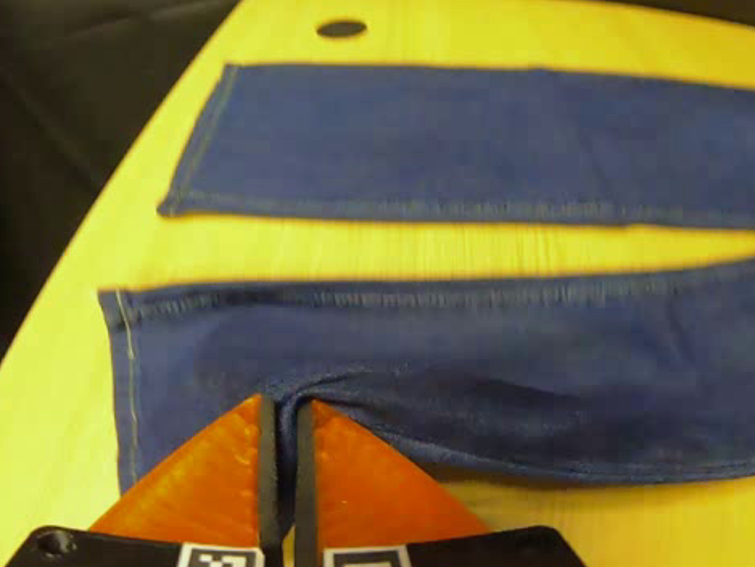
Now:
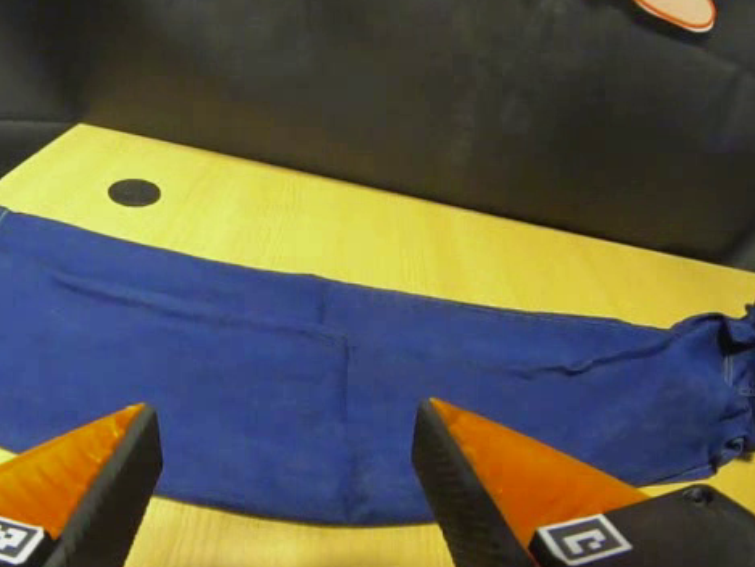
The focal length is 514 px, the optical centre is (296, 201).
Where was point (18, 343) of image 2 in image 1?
[304, 162]
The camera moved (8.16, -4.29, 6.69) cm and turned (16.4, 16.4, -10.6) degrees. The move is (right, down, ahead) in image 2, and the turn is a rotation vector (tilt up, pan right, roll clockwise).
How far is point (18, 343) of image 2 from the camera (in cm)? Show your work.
Match in image 1: (304, 162)
Lens distortion: too large to triangulate
Depth by eye ≈ 30.1 cm
